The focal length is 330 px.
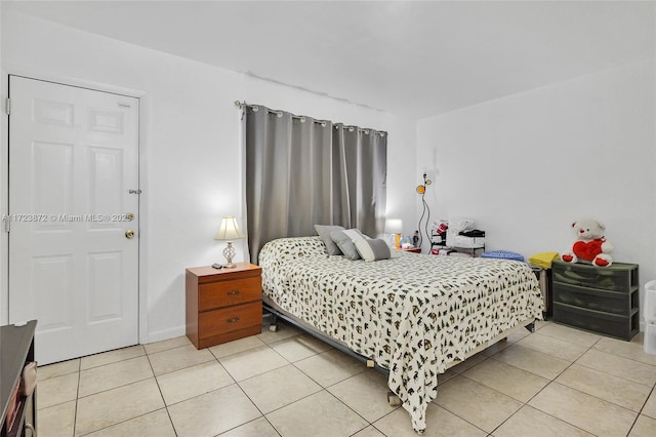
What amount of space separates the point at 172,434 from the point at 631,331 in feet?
12.7

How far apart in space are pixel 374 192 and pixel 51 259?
11.6 ft

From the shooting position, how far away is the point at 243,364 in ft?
8.29

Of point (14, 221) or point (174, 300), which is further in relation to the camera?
point (174, 300)

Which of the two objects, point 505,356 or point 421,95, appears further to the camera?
point 421,95

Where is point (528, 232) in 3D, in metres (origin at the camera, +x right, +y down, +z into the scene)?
(2.41, 0.17, 3.93)

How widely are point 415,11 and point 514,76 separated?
177 cm

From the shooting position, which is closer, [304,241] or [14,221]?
[14,221]

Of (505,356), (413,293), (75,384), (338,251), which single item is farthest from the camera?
(338,251)

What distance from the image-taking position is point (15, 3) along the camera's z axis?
227 cm

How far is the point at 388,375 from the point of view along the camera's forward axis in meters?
1.95

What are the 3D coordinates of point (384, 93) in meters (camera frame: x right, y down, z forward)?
(0.70, -1.53, 4.02)

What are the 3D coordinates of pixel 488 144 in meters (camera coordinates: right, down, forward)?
(2.10, -0.97, 4.29)

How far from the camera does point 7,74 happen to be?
2400mm

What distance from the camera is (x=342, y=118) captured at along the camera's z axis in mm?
4293

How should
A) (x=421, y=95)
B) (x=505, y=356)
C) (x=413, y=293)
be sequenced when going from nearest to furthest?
(x=413, y=293) < (x=505, y=356) < (x=421, y=95)

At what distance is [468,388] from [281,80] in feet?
10.9

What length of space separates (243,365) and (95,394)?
941mm

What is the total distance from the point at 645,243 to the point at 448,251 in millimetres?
1947

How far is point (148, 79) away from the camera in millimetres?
2898

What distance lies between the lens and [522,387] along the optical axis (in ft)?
7.24

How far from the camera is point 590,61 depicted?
3.15m

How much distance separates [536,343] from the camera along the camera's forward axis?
2.95 meters
